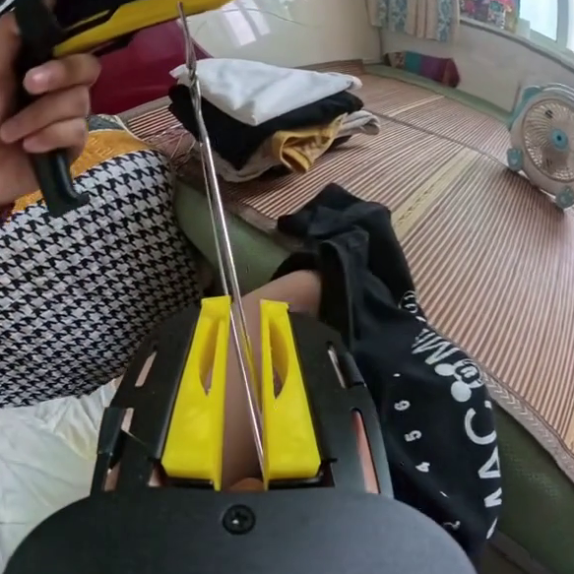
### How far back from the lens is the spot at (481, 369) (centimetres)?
I'd say 37 cm.

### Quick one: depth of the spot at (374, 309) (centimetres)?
Somewhere near 33 cm.

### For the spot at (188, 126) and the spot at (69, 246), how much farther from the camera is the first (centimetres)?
By about 14 cm.

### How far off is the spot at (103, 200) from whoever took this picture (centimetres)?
Its depth is about 50 cm.

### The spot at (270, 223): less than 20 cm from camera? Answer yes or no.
No

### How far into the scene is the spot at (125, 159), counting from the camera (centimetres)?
It's about 52 cm away.

